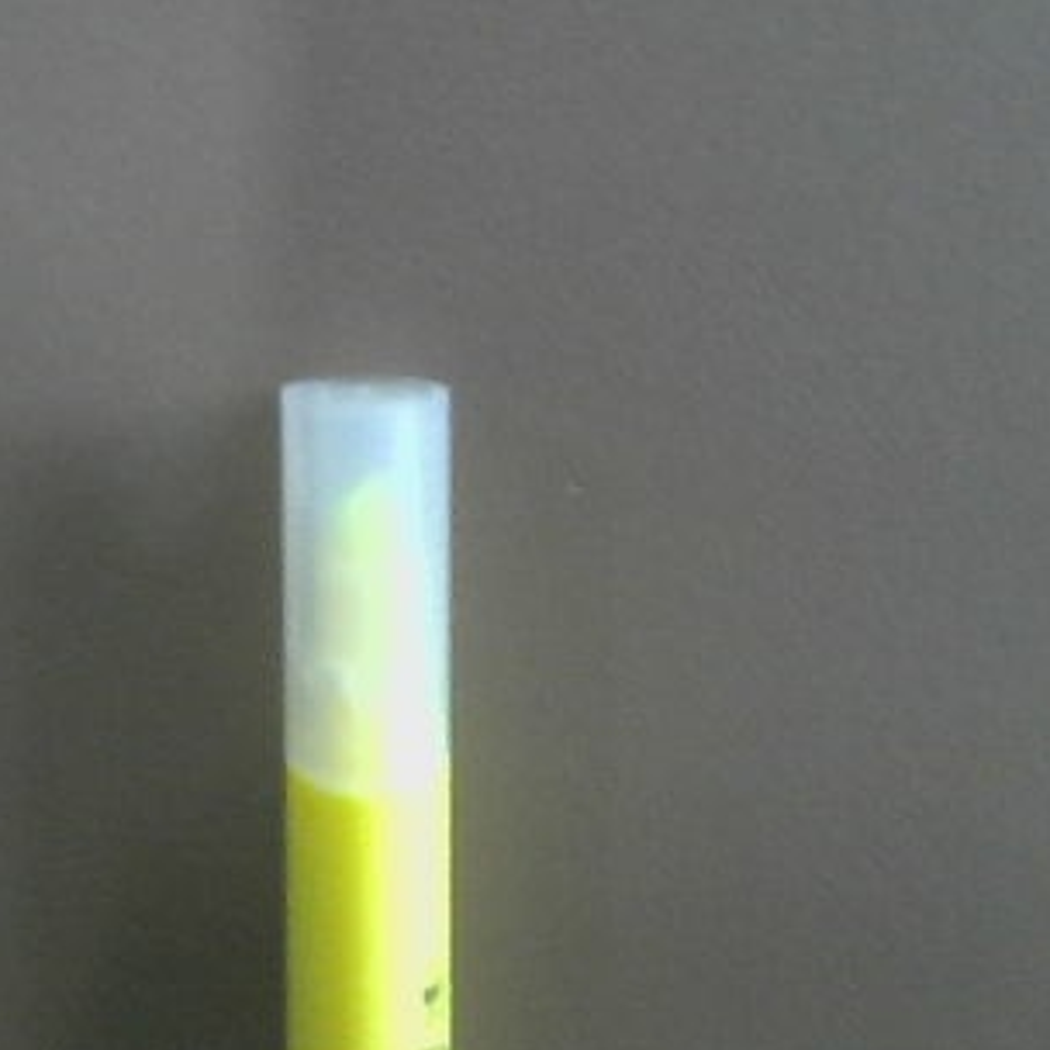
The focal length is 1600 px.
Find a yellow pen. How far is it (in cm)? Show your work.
Pixel: (360, 440)
Edge pixels: (286, 751), (445, 750)
Apparent size = sqrt((445 - 286)**2 + (751 - 750)**2) = 159 px
Real size ~ 1.5 cm
Distance from the camera = focal length * real size / apparent size = 1600 * 1.5 / 159 = 15.1 cm
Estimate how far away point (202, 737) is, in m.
0.160
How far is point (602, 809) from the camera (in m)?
0.161
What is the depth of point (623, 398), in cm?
15.8
